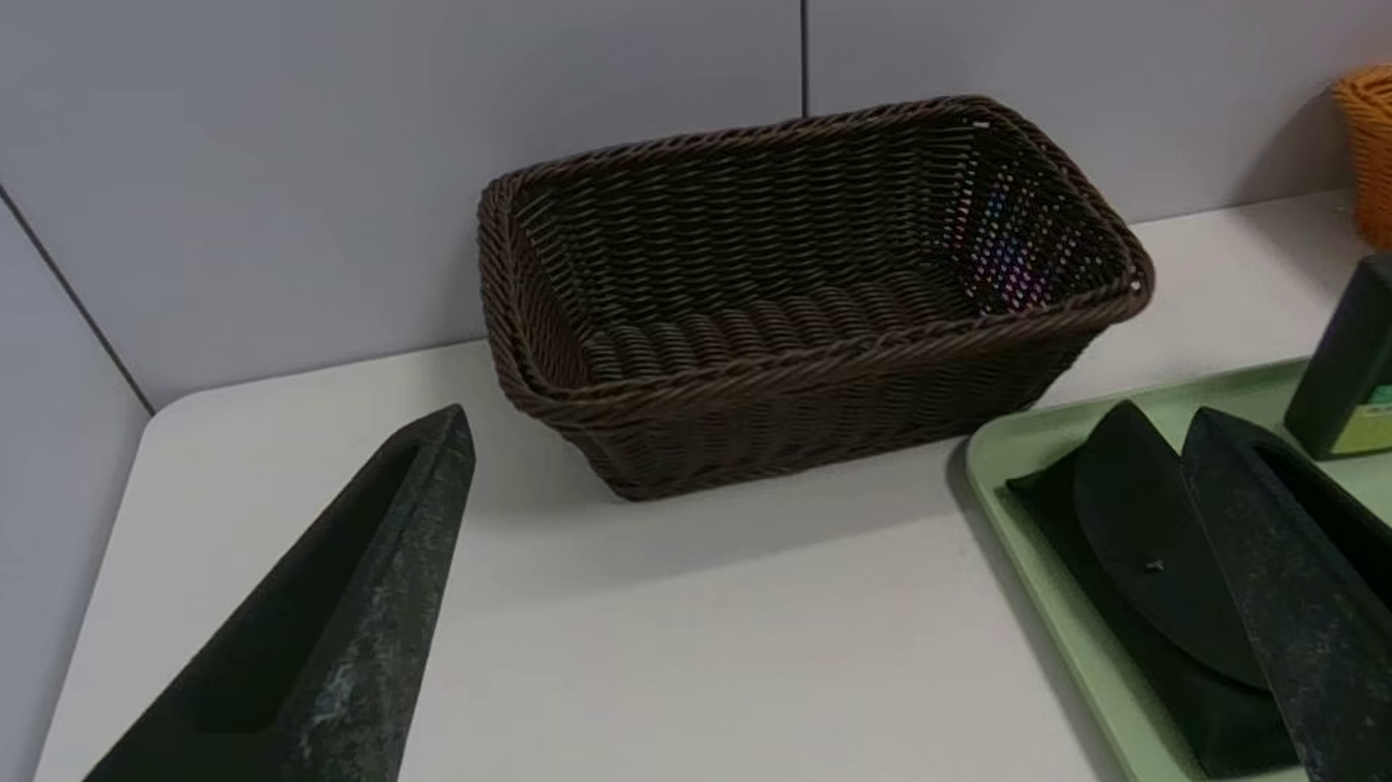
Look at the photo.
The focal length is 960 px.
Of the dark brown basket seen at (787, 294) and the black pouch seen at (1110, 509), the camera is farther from the dark brown basket.
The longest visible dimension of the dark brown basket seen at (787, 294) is 29.5 centimeters.
